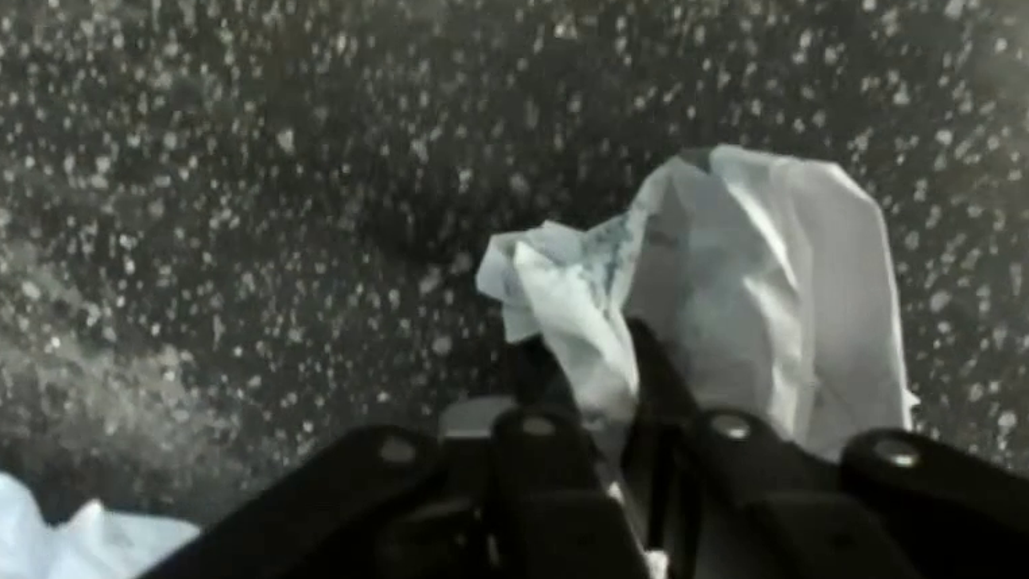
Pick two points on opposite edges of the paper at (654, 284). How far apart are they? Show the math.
Physical size ≈ 6.8 cm
Endpoints: (484, 261), (899, 318)
Size in pixels = √((899 − 484)² + (318 − 261)²) = 419 px
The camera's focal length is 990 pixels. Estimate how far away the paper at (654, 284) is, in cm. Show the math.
Depth = focal length × physical size ÷ size in pixels = 990 × 6.8 ÷ 419 = 16.1 cm
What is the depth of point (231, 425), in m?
0.207
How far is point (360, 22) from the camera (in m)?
0.176
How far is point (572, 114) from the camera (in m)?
0.174
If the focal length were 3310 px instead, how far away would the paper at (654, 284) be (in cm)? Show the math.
Depth = focal length × physical size ÷ size in pixels = 3310 × 6.8 ÷ 419 = 53.7 cm
